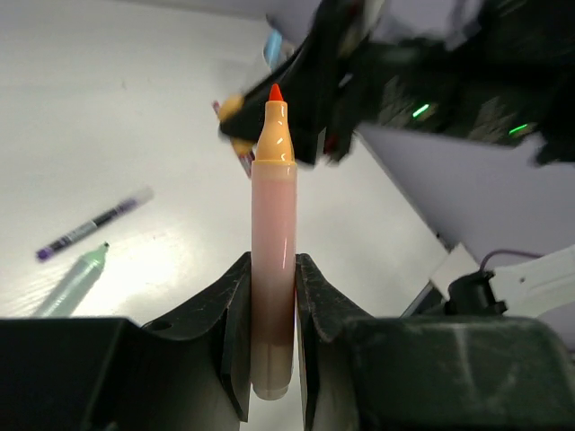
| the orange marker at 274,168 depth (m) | 0.11 |
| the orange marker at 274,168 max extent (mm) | 107 |
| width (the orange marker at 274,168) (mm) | 14 |
